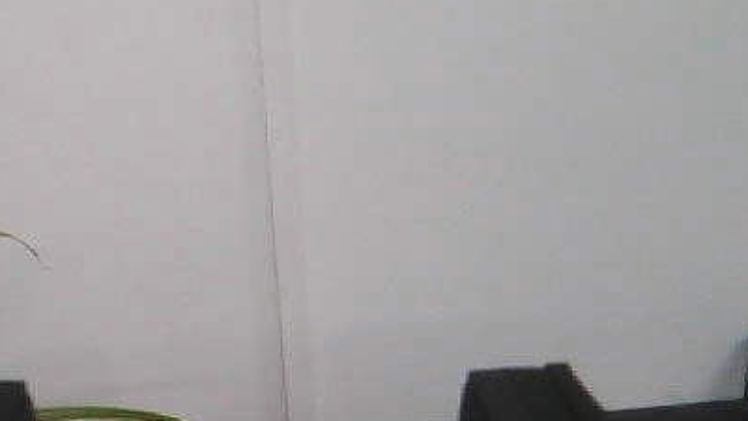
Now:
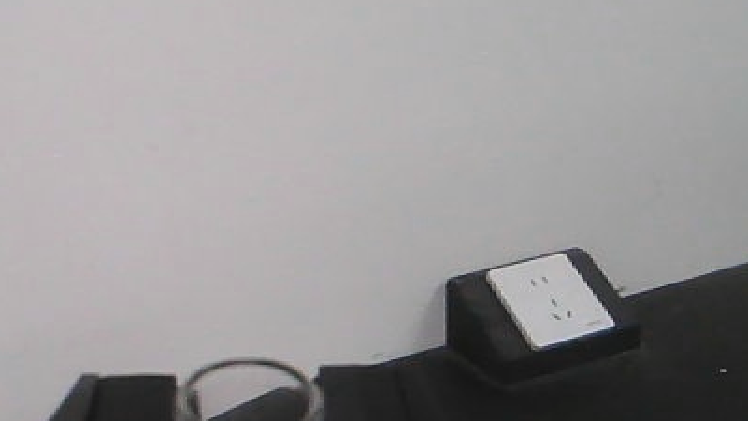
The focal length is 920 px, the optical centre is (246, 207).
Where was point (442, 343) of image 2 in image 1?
[740, 395]
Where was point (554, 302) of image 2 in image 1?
out of view
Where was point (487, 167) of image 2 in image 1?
out of view
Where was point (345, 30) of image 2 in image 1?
[671, 94]
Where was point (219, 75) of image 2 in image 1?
[546, 128]
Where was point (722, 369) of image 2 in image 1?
out of view
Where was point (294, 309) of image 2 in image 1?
[591, 342]
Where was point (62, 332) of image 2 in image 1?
[383, 331]
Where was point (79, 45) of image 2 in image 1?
[427, 96]
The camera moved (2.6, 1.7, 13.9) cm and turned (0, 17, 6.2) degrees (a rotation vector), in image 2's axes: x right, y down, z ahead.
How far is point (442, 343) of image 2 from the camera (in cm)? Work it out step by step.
Match in image 1: (740, 395)
Lens distortion: small
Without the rotation = (740, 395) rotated by (0, -17, -6.2) degrees = (444, 340)
Disparity in y = 340 - 343 = -3 px, too small to triangulate
Estimated depth ~ 85.7 cm
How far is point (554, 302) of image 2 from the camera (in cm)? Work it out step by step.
Match in image 1: out of view, so can't triangulate
Estimated depth ~ 81.6 cm
